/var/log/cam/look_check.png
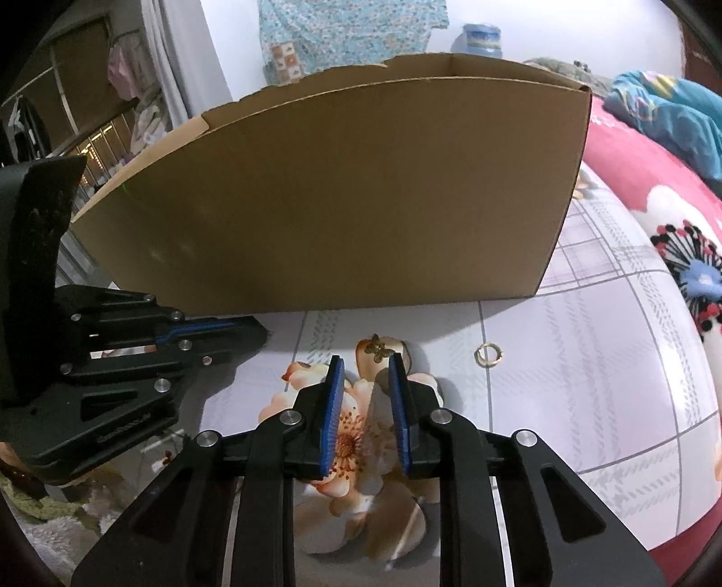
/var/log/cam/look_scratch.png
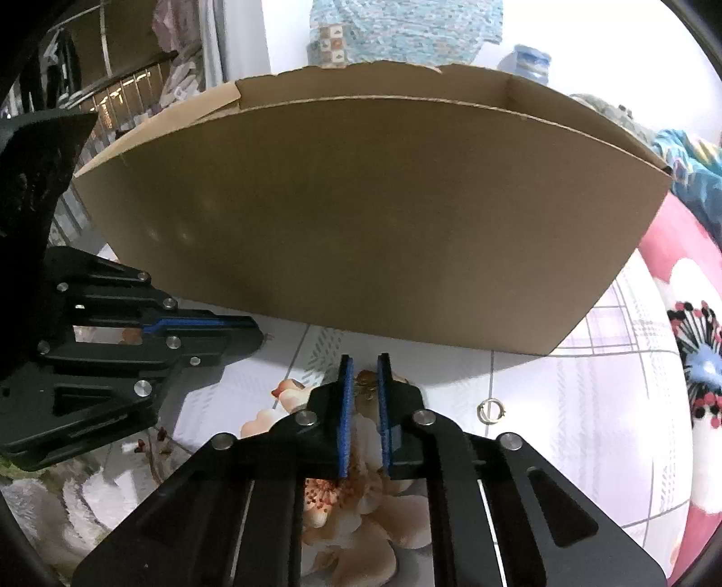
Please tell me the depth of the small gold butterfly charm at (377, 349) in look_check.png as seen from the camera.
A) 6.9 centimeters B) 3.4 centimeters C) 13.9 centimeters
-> C) 13.9 centimeters
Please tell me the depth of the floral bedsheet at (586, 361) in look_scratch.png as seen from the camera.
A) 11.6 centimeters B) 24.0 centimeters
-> A) 11.6 centimeters
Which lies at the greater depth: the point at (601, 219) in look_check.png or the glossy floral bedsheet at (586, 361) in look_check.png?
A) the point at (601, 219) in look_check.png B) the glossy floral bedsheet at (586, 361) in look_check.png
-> A) the point at (601, 219) in look_check.png
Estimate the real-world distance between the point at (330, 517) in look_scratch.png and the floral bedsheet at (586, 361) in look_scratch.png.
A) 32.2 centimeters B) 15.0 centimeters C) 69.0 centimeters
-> B) 15.0 centimeters
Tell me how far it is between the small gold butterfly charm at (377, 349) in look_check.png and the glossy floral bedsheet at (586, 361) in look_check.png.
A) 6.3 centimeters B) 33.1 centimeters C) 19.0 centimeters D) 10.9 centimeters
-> D) 10.9 centimeters
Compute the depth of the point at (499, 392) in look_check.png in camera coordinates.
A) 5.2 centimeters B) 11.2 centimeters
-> B) 11.2 centimeters
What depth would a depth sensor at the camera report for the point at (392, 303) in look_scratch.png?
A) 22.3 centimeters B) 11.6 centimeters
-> B) 11.6 centimeters
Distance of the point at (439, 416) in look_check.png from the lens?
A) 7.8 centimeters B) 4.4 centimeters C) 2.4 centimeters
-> A) 7.8 centimeters
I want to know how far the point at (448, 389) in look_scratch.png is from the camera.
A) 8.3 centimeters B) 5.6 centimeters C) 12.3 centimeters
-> C) 12.3 centimeters
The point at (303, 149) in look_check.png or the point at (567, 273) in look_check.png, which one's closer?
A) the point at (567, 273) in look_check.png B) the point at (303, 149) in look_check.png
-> B) the point at (303, 149) in look_check.png
